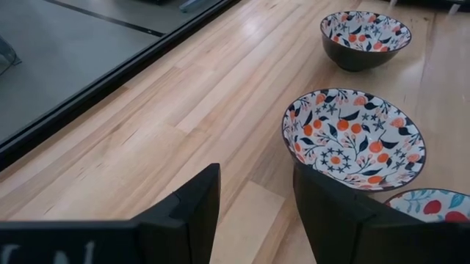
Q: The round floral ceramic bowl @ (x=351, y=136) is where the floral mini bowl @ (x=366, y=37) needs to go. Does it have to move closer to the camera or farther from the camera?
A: closer
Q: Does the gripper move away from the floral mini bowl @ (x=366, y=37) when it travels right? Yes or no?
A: no
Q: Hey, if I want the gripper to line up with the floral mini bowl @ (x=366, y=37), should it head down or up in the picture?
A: up
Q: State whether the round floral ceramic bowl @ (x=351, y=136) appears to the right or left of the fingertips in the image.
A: right
